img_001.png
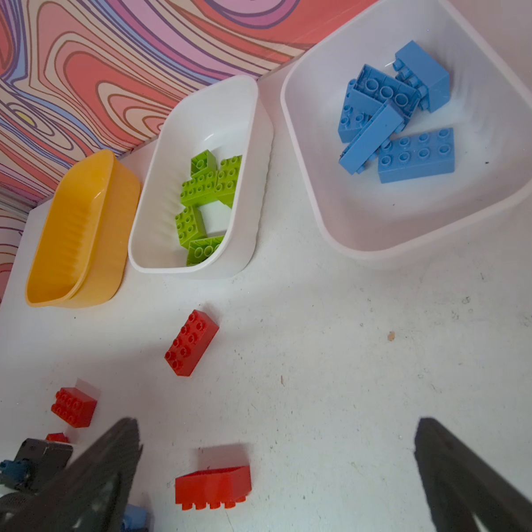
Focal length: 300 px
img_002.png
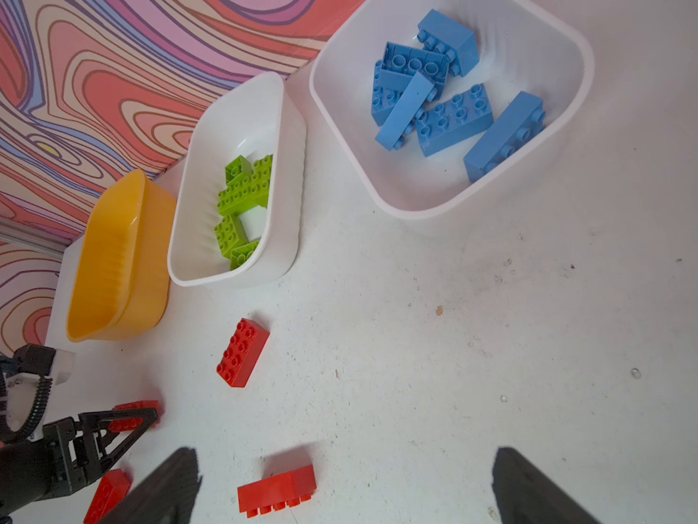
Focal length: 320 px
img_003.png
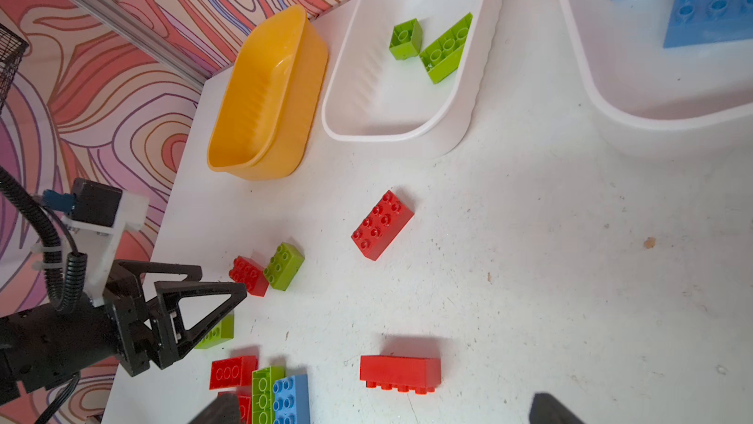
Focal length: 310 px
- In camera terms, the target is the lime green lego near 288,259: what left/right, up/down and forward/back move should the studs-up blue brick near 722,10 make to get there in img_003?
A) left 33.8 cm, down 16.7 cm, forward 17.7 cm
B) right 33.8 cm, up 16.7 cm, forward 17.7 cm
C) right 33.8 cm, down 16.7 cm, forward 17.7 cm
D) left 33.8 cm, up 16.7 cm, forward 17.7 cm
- A
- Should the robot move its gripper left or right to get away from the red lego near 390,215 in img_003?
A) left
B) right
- A
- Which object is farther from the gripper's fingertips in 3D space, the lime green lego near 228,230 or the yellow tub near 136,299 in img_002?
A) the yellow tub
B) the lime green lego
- A
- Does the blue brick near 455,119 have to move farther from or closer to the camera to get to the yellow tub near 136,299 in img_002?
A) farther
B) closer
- A
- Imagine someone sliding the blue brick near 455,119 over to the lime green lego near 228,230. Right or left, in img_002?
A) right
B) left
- B
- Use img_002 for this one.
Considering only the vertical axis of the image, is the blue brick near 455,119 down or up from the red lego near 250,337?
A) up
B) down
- A
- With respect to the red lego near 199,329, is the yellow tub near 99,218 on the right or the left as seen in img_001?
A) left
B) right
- A
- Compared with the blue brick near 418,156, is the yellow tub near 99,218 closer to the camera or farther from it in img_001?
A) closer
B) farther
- B
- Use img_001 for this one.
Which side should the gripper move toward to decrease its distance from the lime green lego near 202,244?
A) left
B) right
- A
